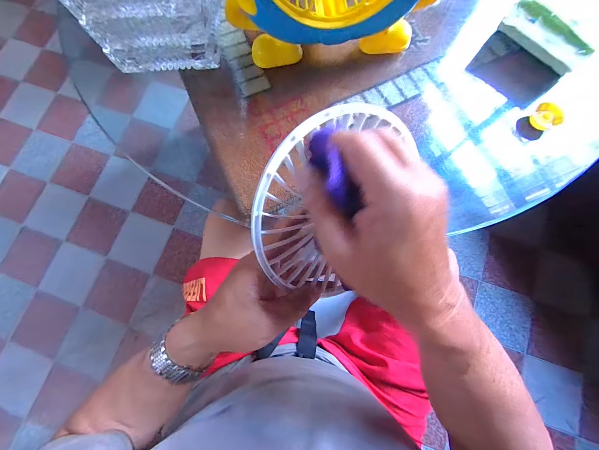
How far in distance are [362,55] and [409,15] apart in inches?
4.30

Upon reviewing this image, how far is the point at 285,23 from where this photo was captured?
31.6 cm

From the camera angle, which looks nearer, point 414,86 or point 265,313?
point 265,313

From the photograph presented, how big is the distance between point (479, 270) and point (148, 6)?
3.511ft

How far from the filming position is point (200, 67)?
1.206 feet

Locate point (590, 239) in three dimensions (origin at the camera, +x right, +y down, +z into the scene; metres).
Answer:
(0.998, 0.050, 0.869)

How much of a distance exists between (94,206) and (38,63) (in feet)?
2.564

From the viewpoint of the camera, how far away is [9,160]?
1.086 metres

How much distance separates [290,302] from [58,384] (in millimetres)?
1165

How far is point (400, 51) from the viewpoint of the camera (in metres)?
0.372

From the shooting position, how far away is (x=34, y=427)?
2.734 feet

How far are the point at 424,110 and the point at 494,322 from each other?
83.2 centimetres

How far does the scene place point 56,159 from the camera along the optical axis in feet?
3.363

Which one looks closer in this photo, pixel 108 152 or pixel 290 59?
pixel 290 59

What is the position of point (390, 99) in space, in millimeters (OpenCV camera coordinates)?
(131, -181, 366)

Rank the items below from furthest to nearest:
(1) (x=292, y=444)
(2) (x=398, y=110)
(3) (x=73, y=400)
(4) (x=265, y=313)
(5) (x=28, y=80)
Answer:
(5) (x=28, y=80) > (3) (x=73, y=400) > (2) (x=398, y=110) > (1) (x=292, y=444) > (4) (x=265, y=313)

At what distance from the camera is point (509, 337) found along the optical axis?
0.815 metres

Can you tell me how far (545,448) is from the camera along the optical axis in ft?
0.707

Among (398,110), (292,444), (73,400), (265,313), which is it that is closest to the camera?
(265,313)

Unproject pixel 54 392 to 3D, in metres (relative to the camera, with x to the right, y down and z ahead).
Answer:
(-0.847, 0.579, 0.875)

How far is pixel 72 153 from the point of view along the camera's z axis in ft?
3.387

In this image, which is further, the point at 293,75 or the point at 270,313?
the point at 293,75

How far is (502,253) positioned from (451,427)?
3.659 feet
